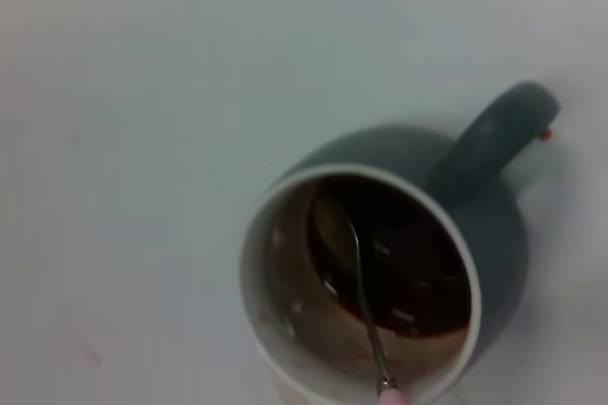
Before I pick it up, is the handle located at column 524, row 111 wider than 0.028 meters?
no
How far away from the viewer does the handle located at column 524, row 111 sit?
about 21.4 centimeters
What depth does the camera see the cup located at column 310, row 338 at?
about 25.2 centimeters
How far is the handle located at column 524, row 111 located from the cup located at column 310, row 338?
about 10.8 centimeters
